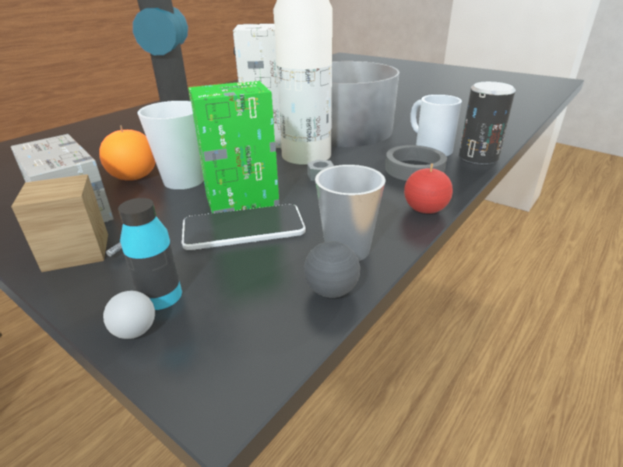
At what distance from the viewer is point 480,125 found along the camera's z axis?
667 millimetres

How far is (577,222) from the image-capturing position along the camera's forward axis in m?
2.159

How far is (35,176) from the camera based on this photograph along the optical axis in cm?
49.0

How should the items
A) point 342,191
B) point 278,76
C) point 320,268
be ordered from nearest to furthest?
point 320,268
point 342,191
point 278,76

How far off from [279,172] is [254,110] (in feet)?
0.607

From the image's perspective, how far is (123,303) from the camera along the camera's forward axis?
366 millimetres

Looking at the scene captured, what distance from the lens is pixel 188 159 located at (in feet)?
2.035

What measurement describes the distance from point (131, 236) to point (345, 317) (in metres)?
0.211

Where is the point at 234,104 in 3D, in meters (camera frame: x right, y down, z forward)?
(-0.092, -0.155, 0.503)

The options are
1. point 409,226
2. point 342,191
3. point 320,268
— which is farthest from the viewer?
point 409,226

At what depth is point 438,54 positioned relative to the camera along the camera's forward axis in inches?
136.34

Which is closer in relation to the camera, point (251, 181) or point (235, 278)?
point (235, 278)

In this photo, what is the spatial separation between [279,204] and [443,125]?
0.323 meters

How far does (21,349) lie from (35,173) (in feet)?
4.359

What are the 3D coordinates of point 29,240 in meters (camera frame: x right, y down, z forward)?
(-0.304, 0.008, 0.452)

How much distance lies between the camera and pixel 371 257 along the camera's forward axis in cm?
48.8

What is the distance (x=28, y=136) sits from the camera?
0.862 meters

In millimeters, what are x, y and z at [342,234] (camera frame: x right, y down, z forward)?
(33, 1, 455)

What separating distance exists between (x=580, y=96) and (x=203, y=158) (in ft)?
10.557

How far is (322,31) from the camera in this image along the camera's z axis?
2.020ft

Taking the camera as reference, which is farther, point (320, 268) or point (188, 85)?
point (188, 85)

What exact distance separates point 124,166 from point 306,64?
0.316 m
